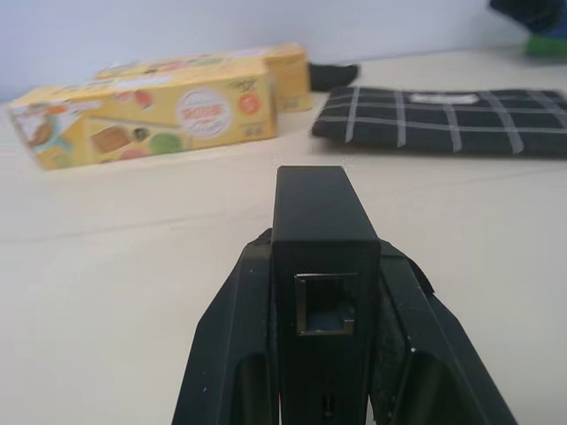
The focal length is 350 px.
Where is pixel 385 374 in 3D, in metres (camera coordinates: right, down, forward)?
(0.019, 0.030, 0.065)

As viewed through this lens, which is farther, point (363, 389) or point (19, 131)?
point (19, 131)

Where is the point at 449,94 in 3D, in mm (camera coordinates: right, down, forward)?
(158, -114, 330)

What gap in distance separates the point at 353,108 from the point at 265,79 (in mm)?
81

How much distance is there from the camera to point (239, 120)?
30.9 centimetres

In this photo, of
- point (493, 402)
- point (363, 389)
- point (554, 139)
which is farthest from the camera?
point (554, 139)

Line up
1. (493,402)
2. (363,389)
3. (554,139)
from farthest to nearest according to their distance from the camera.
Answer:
(554,139), (363,389), (493,402)

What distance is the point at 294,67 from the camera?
1.171ft

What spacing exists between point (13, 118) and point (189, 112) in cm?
14.2

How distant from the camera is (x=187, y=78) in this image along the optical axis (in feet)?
0.973

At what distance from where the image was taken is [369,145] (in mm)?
268

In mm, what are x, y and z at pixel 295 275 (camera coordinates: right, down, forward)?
(2, 12, 68)

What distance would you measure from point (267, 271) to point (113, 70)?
0.371 m

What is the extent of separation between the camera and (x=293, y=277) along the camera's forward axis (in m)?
0.068

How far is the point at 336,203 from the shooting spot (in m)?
0.086

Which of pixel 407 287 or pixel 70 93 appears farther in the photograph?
pixel 70 93

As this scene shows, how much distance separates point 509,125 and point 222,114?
0.232 meters

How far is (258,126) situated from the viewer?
314 mm

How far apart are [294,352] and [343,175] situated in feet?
0.183

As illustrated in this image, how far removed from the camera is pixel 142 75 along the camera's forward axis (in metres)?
0.322

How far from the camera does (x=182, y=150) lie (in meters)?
0.317
